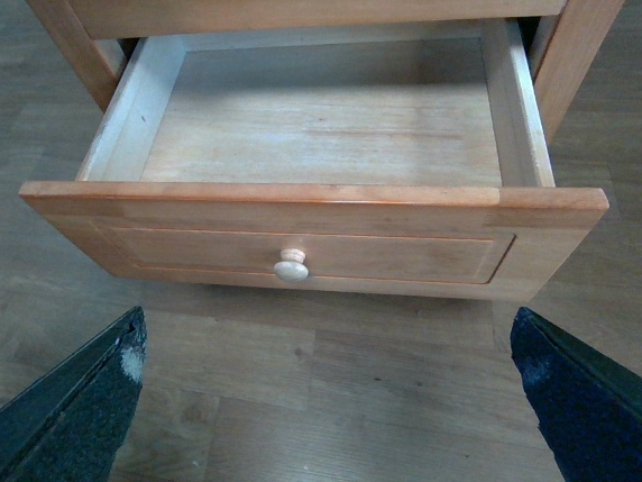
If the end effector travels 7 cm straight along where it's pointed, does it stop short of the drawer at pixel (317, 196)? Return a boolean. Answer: True
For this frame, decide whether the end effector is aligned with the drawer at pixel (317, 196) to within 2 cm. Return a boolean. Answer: False
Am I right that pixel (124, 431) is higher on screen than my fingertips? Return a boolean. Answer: False
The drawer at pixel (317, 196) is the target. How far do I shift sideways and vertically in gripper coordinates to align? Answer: Right: 1.1 cm and down: 5.3 cm
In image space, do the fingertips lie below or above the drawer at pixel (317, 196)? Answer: Below
